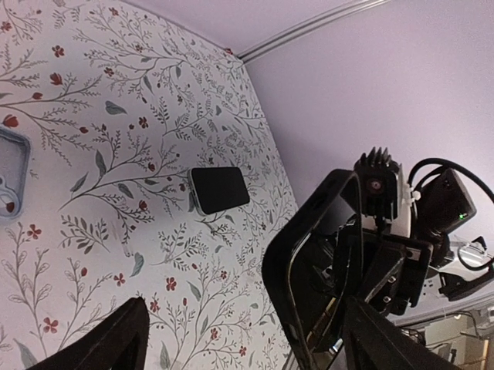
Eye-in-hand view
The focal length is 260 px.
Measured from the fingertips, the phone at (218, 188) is 12.5 inches away.
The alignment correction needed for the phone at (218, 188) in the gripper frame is 1.6 inches left and 3.8 inches down.
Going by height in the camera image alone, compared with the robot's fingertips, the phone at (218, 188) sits higher.
